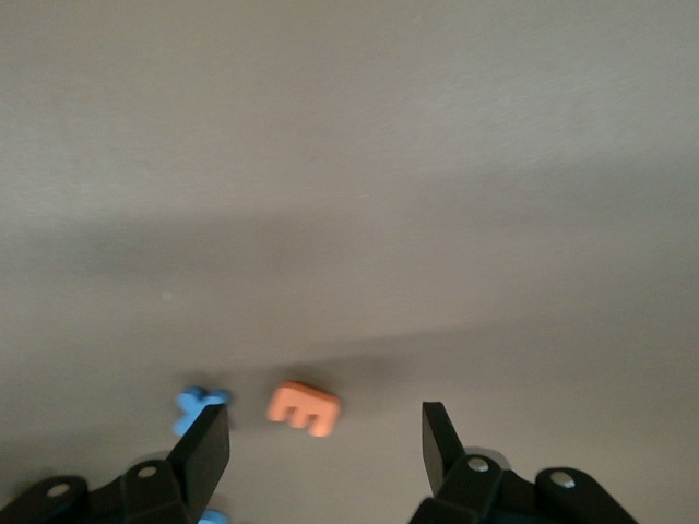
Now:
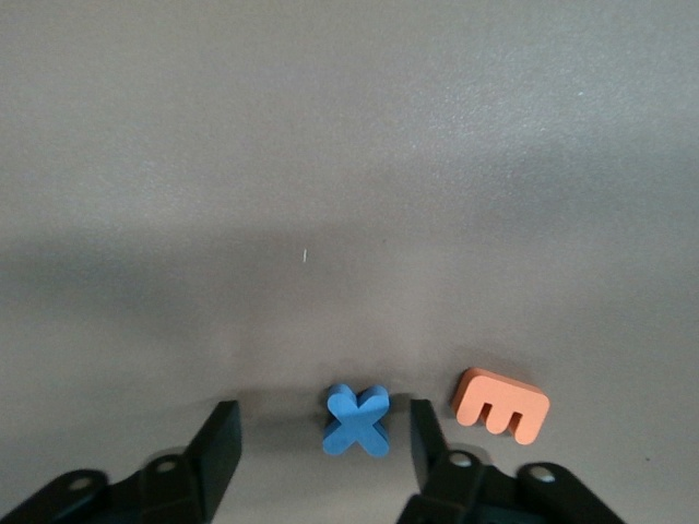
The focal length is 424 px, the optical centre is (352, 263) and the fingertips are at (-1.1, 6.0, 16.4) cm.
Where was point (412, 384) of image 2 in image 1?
[241, 389]
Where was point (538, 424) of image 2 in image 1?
[329, 423]
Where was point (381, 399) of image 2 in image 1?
[217, 398]
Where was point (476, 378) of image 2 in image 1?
[288, 388]
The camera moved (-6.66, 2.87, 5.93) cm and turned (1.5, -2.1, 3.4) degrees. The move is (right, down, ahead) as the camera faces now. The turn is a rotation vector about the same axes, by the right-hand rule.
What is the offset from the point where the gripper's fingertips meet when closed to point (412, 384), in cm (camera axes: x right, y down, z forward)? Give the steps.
In image 1: (241, 389)
Lens distortion: small
Without the rotation = (241, 389) rotated by (-1.5, 2.1, -3.4) degrees = (265, 406)
Parallax in x = 265 - 412 = -147 px
Pixels from centre = 265 - 352 = -87 px
Depth = (focal length · move right - pixels from centre · move ahead) / parallax = (424 · (-6.66) - (-87) · 5.93) / (-147) = (-2823.84 - (-515.91)) / (-147) = -2307.93 / (-147) = 15.7 cm
Right of the camera = (x - centre x) · depth / focal length = (412 - 352) · 15.7 / 424 = 2.2 cm
Down from the camera = (y - centre y) · depth / focal length = (384 - 263) · 15.7 / 424 = 4.5 cm
From the fingertips = (right, down, depth) - fingertips = (2.2, 4.5, 15.7) - (-1.1, 6.0, 16.4) = (3.3, -1.5, -0.7) cm
Between the fingers? maybe
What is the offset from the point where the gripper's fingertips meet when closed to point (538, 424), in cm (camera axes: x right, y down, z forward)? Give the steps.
In image 1: (329, 423)
Lens distortion: small
Without the rotation = (329, 423) rotated by (-1.5, 2.1, -3.4) degrees = (354, 436)
Parallax in x = 354 - 538 = -184 px
Pixels from centre = 354 - 352 = 2 px
Depth = (focal length · move right - pixels from centre · move ahead) / parallax = (424 · (-6.66) - 2 · 5.93) / (-184) = (-2823.84 - 11.86) / (-184) = -2835.7 / (-184) = 15.4 cm
Right of the camera ≈ 6.9 cm
Down from the camera ≈ 5.9 cm
From the fingertips = (right, down, depth) - fingertips = (6.9, 5.9, 15.4) - (-1.1, 6.0, 16.4) = (8.0, -0.1, -1.0) cm
Between the fingers? no
